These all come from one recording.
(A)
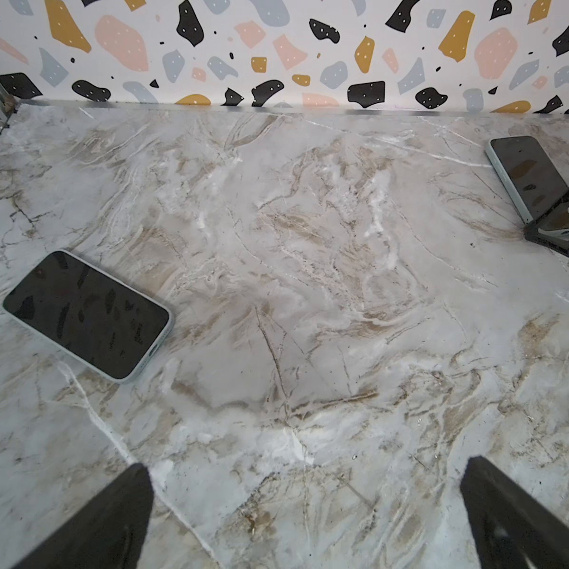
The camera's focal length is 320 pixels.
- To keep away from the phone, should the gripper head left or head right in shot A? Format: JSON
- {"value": "right"}
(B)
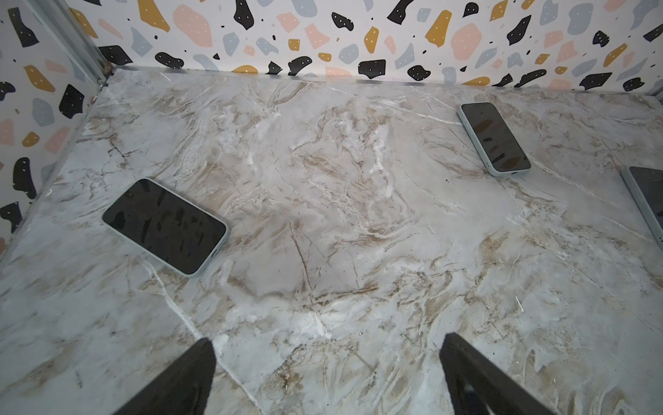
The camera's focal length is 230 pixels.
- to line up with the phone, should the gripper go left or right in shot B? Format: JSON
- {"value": "left"}
